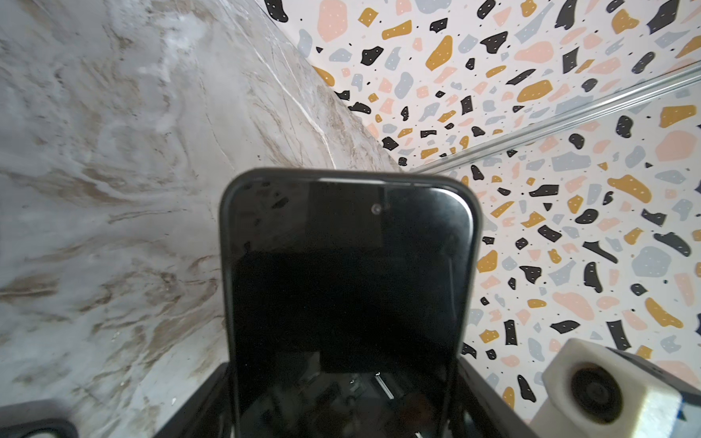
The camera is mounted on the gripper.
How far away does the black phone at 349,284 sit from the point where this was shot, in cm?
~7.9 centimeters.
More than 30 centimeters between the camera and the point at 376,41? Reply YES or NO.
YES.
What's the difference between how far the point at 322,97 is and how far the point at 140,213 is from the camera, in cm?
~28.0 centimeters.
